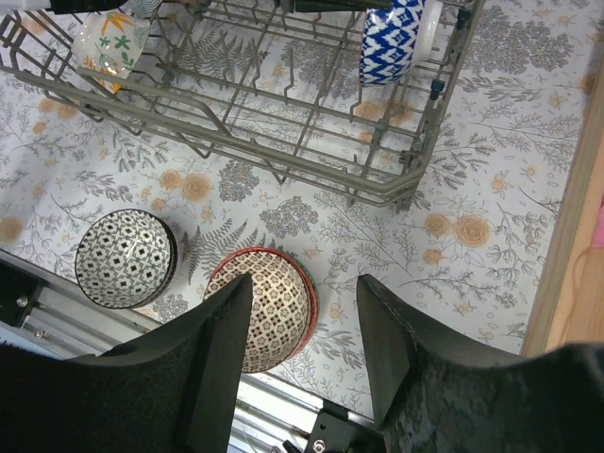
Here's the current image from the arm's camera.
| pixel (x=269, y=40) depth estimate | 0.536 m. |
| pixel (x=339, y=160) depth from viewpoint | 0.464 m. |
| depth of pixel (x=136, y=240) | 0.422 m. |
| 3D dist pixel (x=465, y=310) to pixel (x=339, y=160) | 0.231 m. |
